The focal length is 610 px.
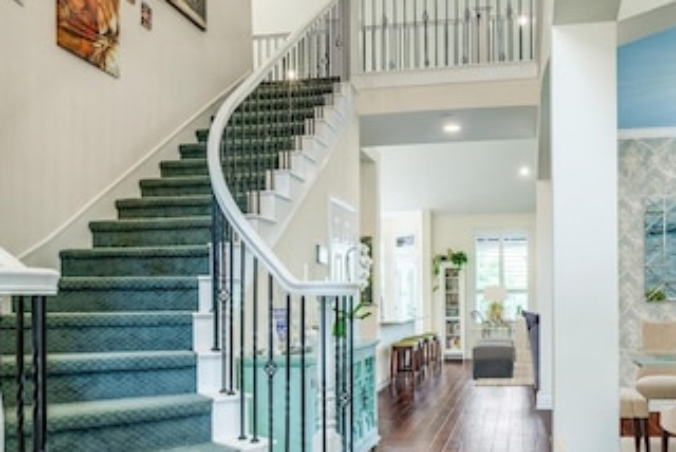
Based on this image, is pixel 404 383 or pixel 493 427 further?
pixel 404 383

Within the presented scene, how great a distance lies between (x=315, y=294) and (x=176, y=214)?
2009 millimetres

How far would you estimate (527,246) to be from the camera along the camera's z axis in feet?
39.0

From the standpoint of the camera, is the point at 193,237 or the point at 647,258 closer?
the point at 193,237

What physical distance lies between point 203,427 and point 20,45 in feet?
7.94

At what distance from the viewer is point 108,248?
379 centimetres

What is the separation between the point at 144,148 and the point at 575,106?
123 inches

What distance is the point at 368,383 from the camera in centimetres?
455

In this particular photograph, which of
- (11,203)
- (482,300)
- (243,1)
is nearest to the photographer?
(11,203)

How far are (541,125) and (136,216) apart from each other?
10.1 ft

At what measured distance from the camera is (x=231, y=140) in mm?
4173

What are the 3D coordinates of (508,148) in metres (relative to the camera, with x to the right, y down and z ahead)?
(2.60, -1.13, 9.12)

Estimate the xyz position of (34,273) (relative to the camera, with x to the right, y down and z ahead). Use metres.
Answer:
(-0.63, 0.11, 1.41)

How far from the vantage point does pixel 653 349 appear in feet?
15.2

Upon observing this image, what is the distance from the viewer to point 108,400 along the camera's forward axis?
2649 mm

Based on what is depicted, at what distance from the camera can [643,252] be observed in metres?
6.02

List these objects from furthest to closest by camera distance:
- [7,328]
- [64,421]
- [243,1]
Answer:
[243,1]
[7,328]
[64,421]

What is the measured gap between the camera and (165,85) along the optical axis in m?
5.02

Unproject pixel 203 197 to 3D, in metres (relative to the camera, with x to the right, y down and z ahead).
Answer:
(-0.82, -0.15, 4.10)

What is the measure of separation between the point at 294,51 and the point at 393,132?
123 cm

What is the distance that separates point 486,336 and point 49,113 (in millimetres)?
9362

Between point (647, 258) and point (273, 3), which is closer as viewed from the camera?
point (647, 258)

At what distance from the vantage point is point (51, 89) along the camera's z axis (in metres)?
3.96
